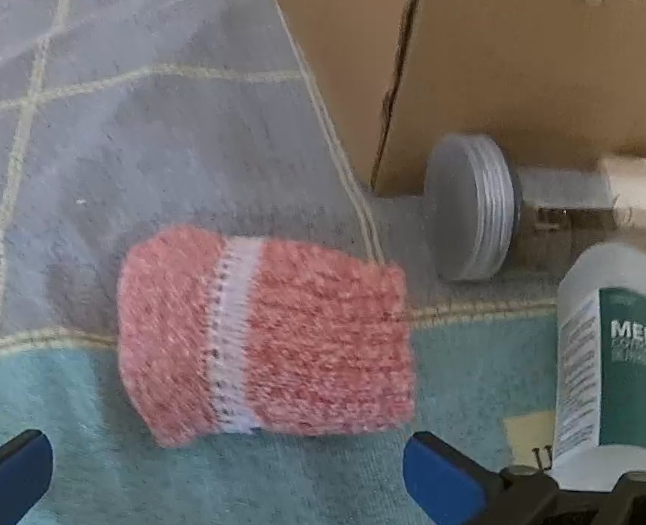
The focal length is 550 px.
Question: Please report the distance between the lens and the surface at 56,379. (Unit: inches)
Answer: Estimated at 6 inches.

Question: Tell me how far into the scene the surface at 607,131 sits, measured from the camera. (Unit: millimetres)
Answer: 218 millimetres or so.

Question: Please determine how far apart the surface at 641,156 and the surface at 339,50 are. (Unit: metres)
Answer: They're about 0.16 metres apart.

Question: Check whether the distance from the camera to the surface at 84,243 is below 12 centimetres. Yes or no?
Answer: no

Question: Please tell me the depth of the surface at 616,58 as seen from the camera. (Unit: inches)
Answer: It's 7 inches away.

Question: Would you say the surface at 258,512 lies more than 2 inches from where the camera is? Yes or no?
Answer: yes

